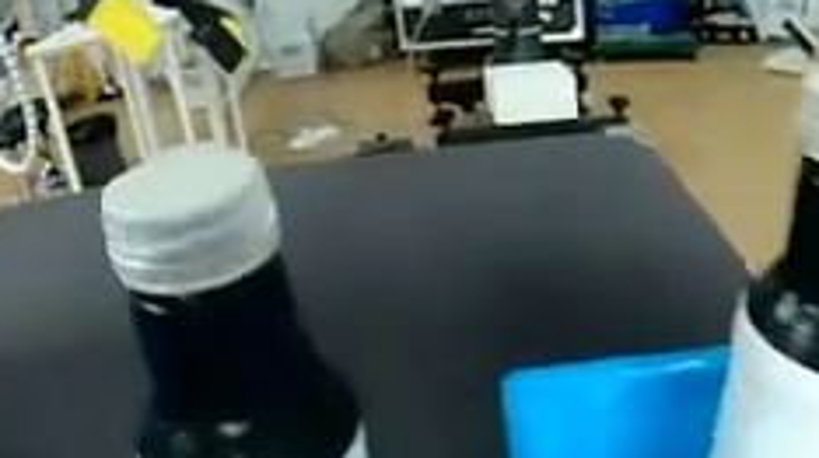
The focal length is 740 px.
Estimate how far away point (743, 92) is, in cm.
284.0
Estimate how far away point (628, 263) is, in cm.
47.1
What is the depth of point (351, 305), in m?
0.485
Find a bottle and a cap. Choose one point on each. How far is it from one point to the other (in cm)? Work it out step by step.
Bottle: pixel (250, 445), depth ≈ 18.0 cm
Cap: pixel (194, 211), depth ≈ 15.6 cm
Difference across the image ≈ 5.6 cm
Depth difference = 18.0 - 15.6 = 2.4 cm
Straight-line distance = sqrt(difference across the image^2 + depth difference^2) = sqrt(5.6^2 + 2.4^2) = 6.1 cm
